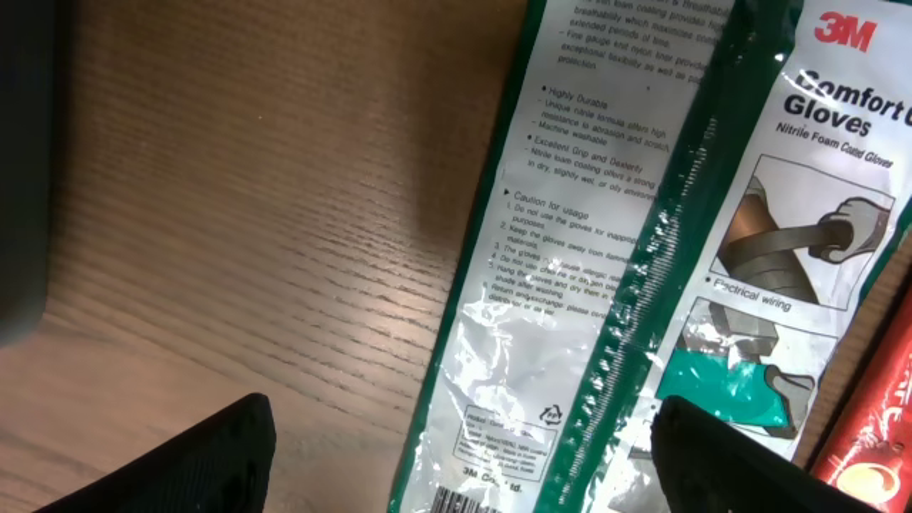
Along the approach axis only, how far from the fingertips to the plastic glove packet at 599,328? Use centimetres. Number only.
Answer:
5.9
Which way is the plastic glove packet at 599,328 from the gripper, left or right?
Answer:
right
